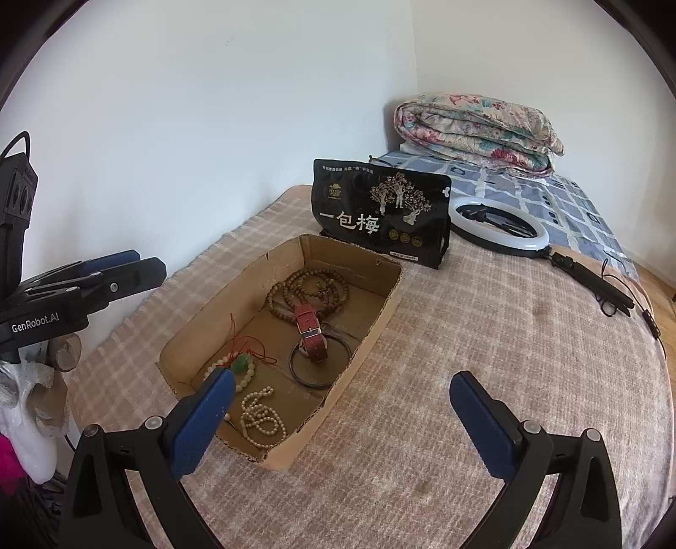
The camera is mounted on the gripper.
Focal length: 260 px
Prompt: Camera-to-folded floral quilt near (478, 131) range? Reply in plain English.
Response: The camera is separated from the folded floral quilt near (478, 131) by 80.7 centimetres.

Prompt: need distance the red-strap watch near (311, 334) to the folded floral quilt near (478, 131)
Reply in plain English.
Response: The red-strap watch near (311, 334) and the folded floral quilt near (478, 131) are 108.3 centimetres apart.

Prompt: The red-strap watch near (311, 334) — depth? Reply in plain English.
Response: From the viewpoint of this photo, the red-strap watch near (311, 334) is 24.5 centimetres away.

Prompt: distance from camera to the black snack bag near (380, 213)? Reply in plain English.
Response: The black snack bag near (380, 213) is at a depth of 39.5 centimetres.

Prompt: Please identify which of point (371, 178) and point (524, 109) is nearest the camera. Reply in plain English.
Response: Between point (524, 109) and point (371, 178), the nearer to the camera turns out to be point (371, 178).

Prompt: What's the straight distance from the black snack bag near (380, 213) over to point (255, 151)? Reply in plain English.
Response: The segment joining the black snack bag near (380, 213) and point (255, 151) has a length of 35.2 centimetres.

Prompt: Depth of point (451, 480) from the viewer? Reply in plain English.
Response: The distance from the camera to point (451, 480) is 17.2 centimetres.

Prompt: So how far is point (373, 133) from point (531, 151)? Reply in plain English.
Response: The real-world distance between point (373, 133) and point (531, 151) is approximately 67.7 centimetres.

